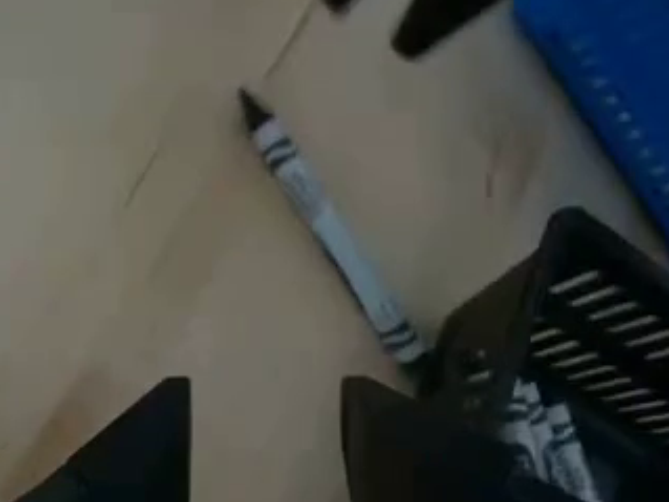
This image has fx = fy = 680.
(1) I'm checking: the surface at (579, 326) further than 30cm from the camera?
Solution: No
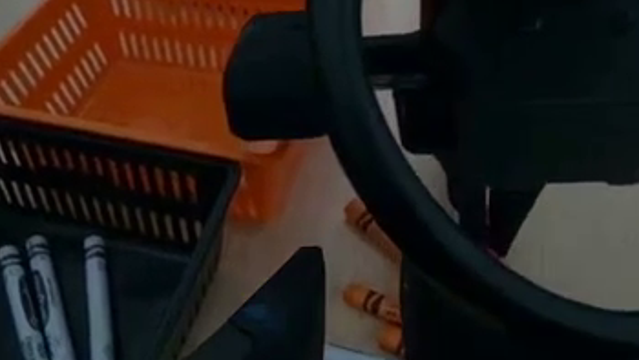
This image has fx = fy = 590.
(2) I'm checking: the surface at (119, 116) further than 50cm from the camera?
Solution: No
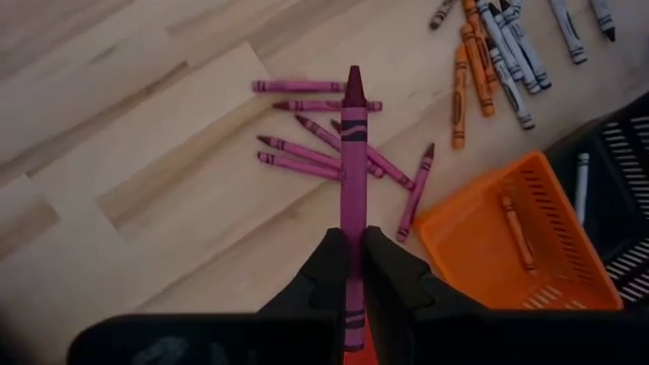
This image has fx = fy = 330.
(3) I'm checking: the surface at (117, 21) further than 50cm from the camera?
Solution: No
